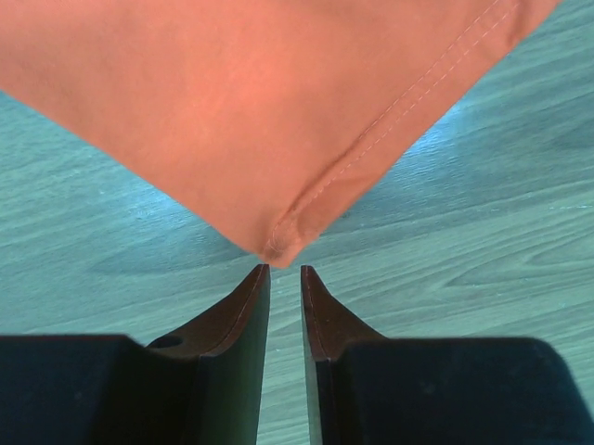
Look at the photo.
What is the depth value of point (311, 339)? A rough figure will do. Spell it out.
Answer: Seventy-five millimetres
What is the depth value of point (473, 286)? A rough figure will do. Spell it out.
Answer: One hundred ninety-nine millimetres
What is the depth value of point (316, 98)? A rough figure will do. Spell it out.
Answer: One hundred thirty-nine millimetres
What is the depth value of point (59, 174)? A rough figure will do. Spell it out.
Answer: One hundred forty-three millimetres
